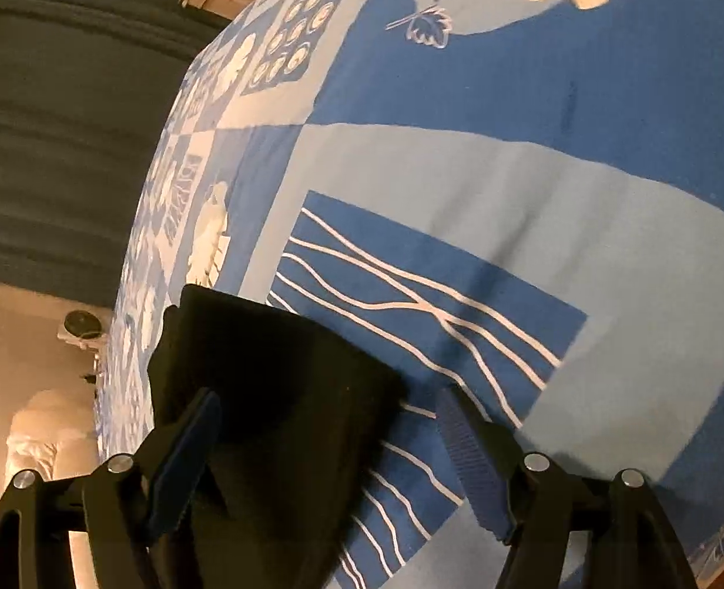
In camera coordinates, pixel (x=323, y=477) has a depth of 0.14 meters.
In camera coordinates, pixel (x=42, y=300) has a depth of 2.26 meters.
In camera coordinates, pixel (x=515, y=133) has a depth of 0.10 meters.
